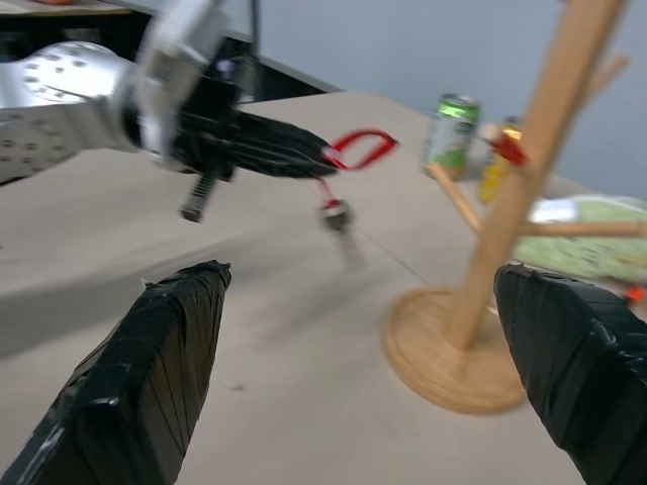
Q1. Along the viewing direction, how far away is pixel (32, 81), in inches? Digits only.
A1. 9.5

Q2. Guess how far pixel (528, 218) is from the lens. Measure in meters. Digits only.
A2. 0.230

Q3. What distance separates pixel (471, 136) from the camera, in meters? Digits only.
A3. 0.539

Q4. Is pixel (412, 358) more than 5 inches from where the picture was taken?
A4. Yes.

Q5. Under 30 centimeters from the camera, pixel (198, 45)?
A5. Yes.

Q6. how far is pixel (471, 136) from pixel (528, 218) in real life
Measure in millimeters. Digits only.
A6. 346

